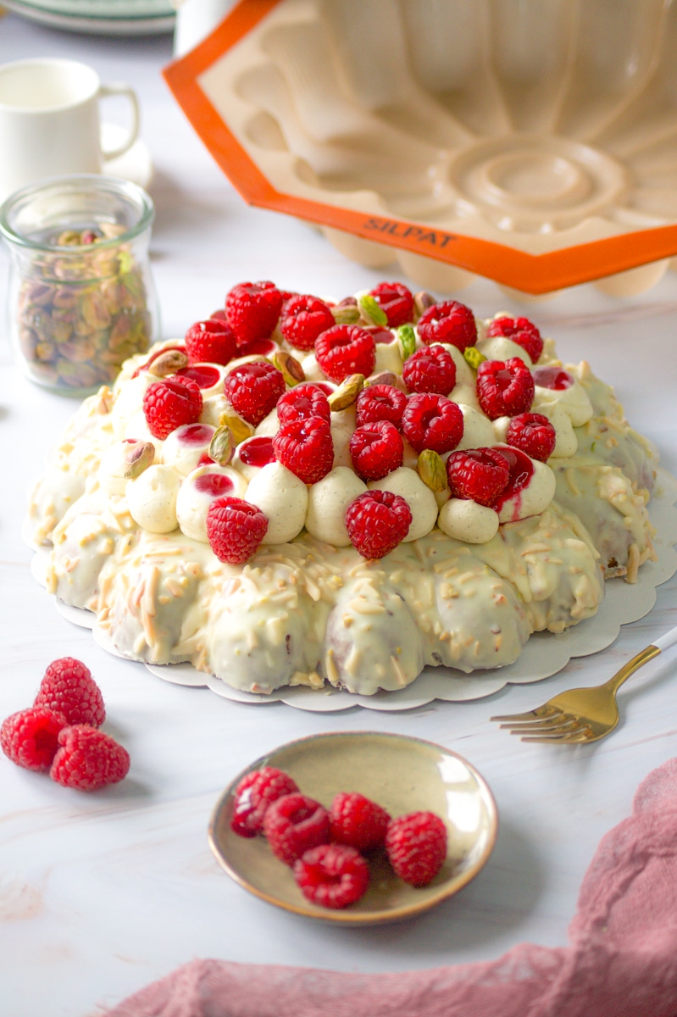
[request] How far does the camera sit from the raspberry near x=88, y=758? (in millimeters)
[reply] Estimated at 567 mm.
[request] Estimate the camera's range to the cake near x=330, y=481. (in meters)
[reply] Around 0.612 m.
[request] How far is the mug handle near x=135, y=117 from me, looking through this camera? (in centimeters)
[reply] That's 87.6 cm.
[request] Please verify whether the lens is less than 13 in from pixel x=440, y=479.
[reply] no
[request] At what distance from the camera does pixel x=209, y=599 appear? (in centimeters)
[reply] Estimated at 60.9 cm.
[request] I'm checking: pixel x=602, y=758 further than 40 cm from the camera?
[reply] yes
